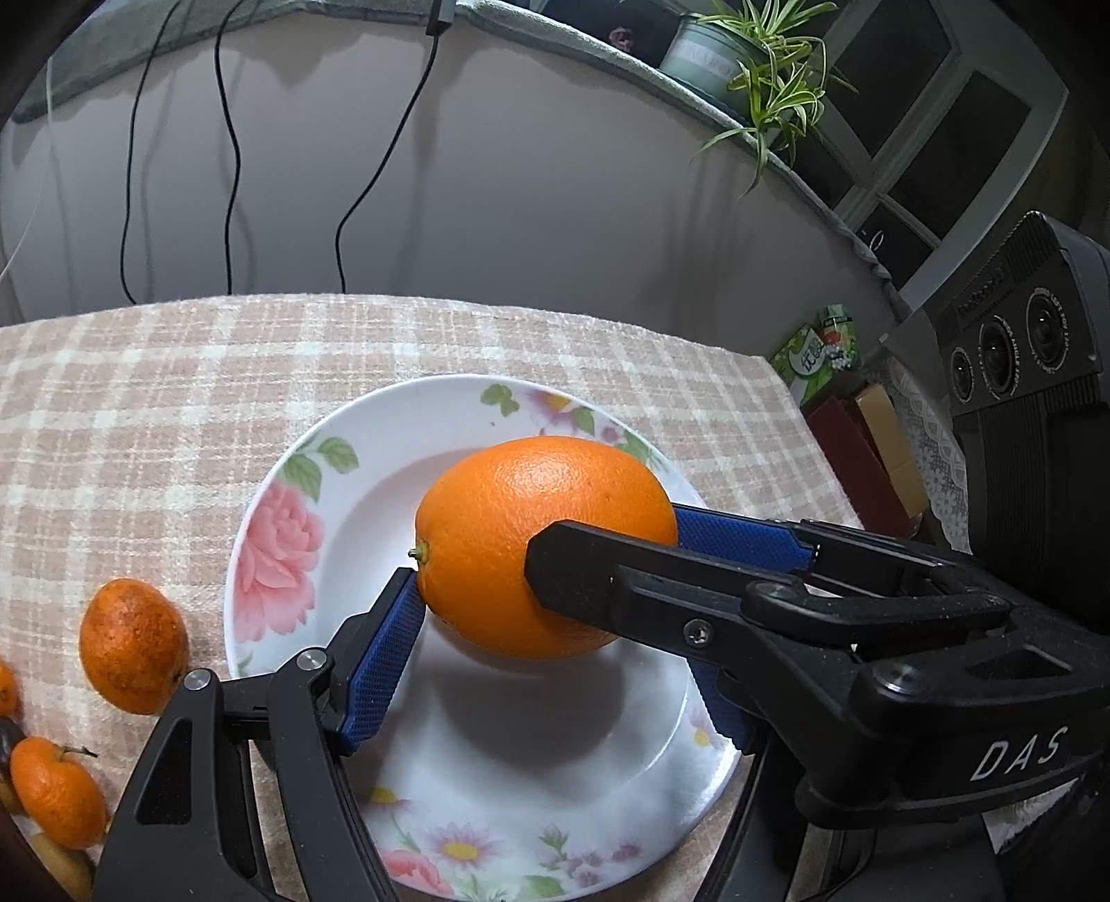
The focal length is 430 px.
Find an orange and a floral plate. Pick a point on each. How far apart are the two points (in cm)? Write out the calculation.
Orange: pixel (541, 514), depth ≈ 9.2 cm
Floral plate: pixel (291, 611), depth ≈ 9.5 cm
Difference in the image plane ≈ 7.3 cm
Depth difference = 9.5 − 9.2 = 0.3 cm
Distance = √(difference in the image plane² + depth difference²) = √(7.3² + 0.3²) = 7.3 cm
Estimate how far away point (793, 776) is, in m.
0.045
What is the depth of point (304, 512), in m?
0.110
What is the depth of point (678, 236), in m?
0.444
